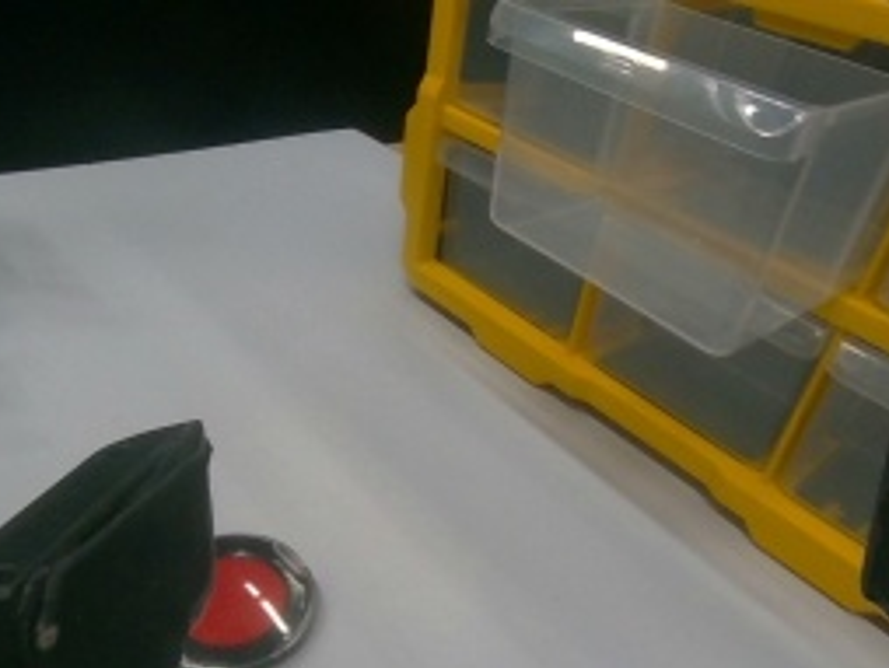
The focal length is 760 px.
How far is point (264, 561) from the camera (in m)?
0.294
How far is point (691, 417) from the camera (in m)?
0.367
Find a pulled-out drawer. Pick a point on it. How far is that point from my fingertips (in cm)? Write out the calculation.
Where the fingertips would meet: pixel (521, 463), depth ~ 11.2 cm
Pulled-out drawer: pixel (698, 173), depth ~ 22.7 cm
Ahead = object depth - fingertip depth = 22.7 - 11.2 = 11.5 cm
Right of the fingertips ~ 6.2 cm
Down from the fingertips ~ -8.0 cm
Straight-line distance = sqrt(ahead**2 + right**2 + down**2) = sqrt(11.5**2 + 6.2**2 + (-8.0)**2) = 15.3 cm
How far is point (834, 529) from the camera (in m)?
0.326
